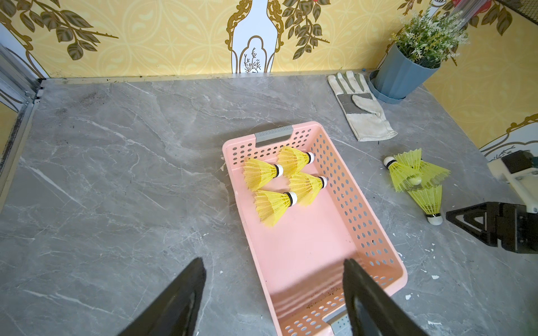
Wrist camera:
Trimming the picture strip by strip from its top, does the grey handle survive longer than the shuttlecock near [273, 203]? no
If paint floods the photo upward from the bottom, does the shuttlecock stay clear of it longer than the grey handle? no
